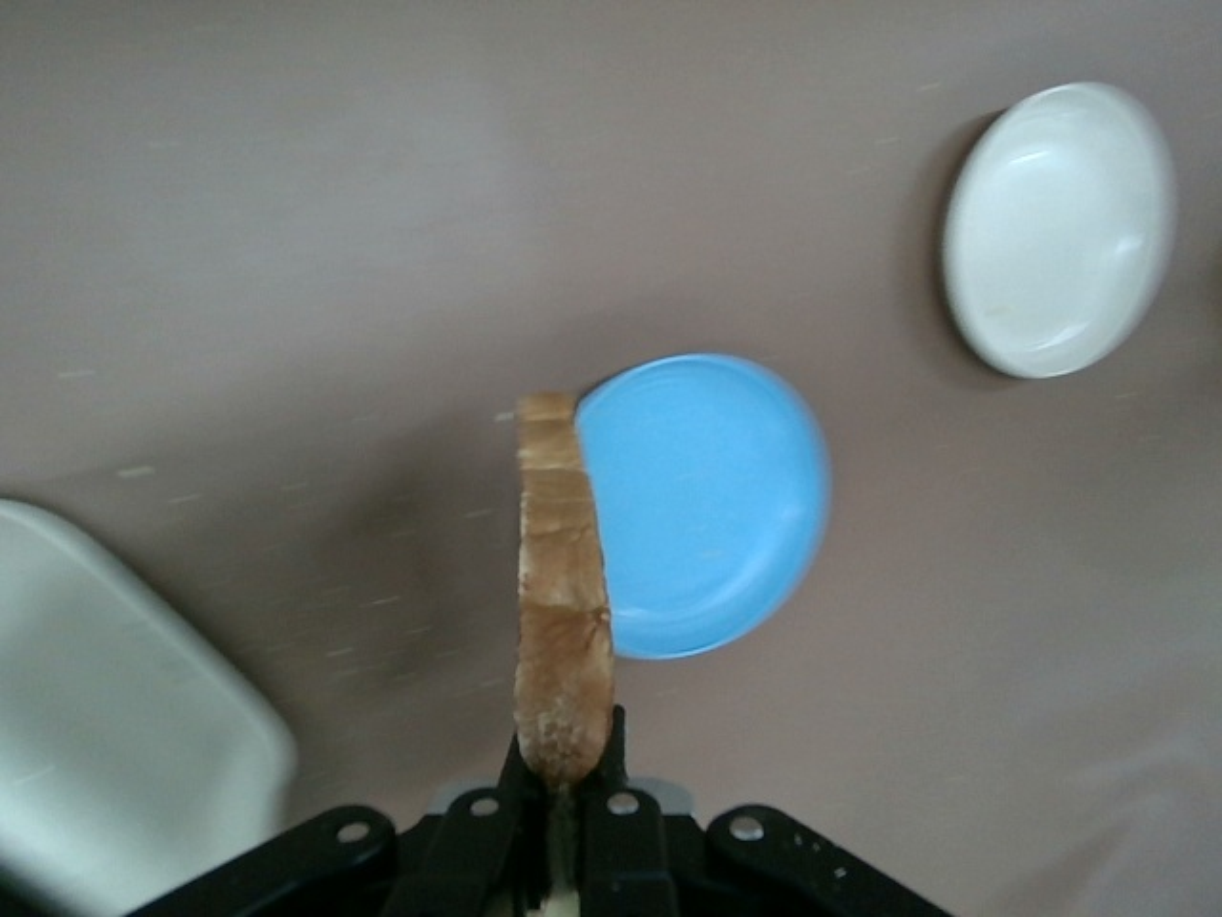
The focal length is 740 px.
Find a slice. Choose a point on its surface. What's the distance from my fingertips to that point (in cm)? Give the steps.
Where the fingertips would meet: pixel (570, 746), depth: about 16.4 cm
Slice: pixel (564, 619), depth: about 13.2 cm
Ahead = object depth - fingertip depth = 13.2 - 16.4 = -3.2 cm
Right of the fingertips: about 0.1 cm
Down from the fingertips: about -3.5 cm
Straight-line distance = sqrt(ahead^2 + right^2 + down^2) = sqrt((-3.2)^2 + 0.1^2 + (-3.5)^2) = 4.7 cm
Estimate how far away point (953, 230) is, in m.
0.496
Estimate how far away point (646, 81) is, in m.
0.425
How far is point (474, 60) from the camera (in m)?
0.393
